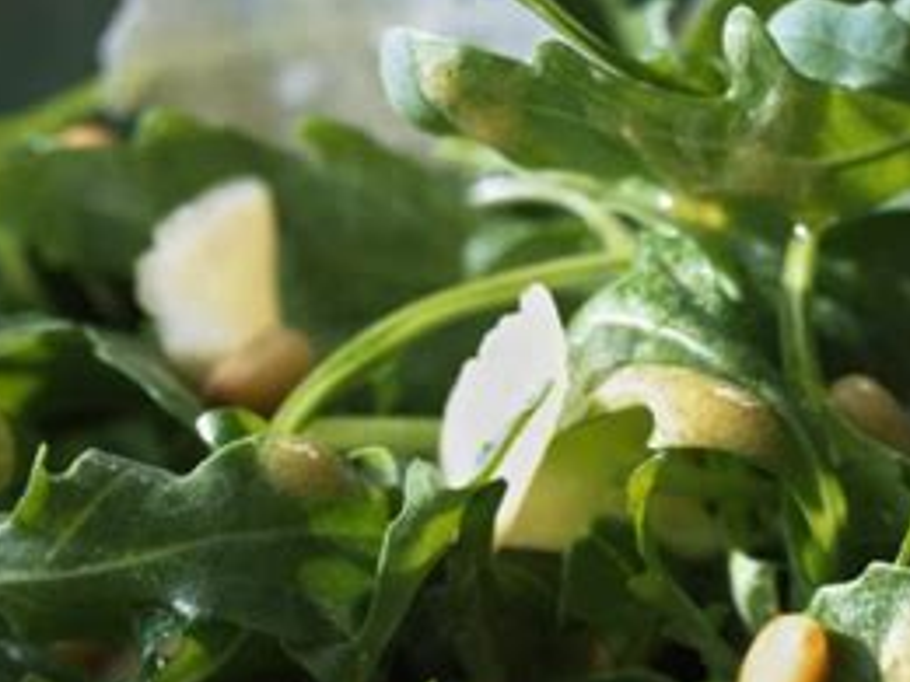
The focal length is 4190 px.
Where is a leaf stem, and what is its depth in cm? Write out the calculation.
Position in the image: (428, 323)
Edges: (271, 424), (621, 253)
Size in the image = √((621 − 271)² + (424 − 253)²) = 390 px
Real size ≈ 3.7 cm
Distance = focal length × real size ÷ size in the image = 4190 × 3.7 ÷ 390 = 39.8 cm
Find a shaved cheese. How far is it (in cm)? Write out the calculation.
Position in the image: (288, 12)
Edges: (110, 26), (526, 12)
Size in the image = √((526 − 110)² + (26 − 12)²) = 416 px
Real size ≈ 4.6 cm
Distance = focal length × real size ÷ size in the image = 4190 × 4.6 ÷ 416 = 46.3 cm
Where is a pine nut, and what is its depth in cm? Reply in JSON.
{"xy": [782, 680], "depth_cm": 35.7}
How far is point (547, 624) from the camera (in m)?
0.383
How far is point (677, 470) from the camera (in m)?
0.380
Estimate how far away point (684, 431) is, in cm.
36.2
